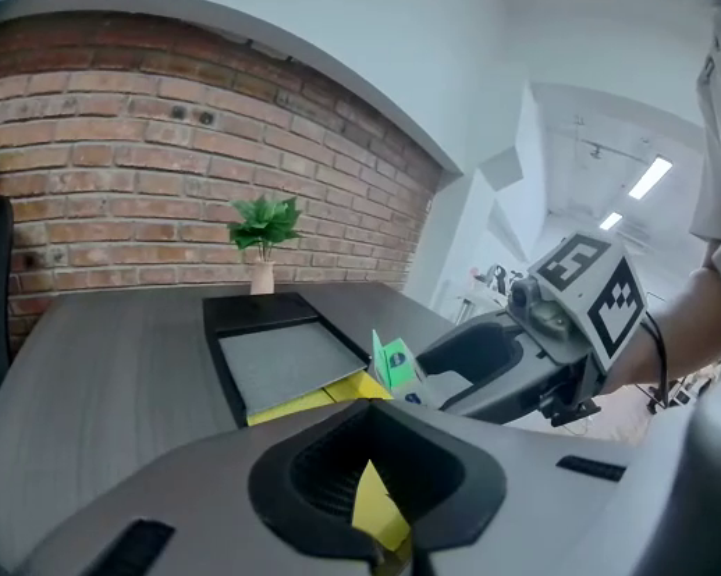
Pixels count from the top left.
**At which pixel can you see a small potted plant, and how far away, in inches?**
[266, 226], 14.0 inches

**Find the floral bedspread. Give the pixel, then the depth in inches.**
I'd need a view that shows the floral bedspread, and this one doesn't.

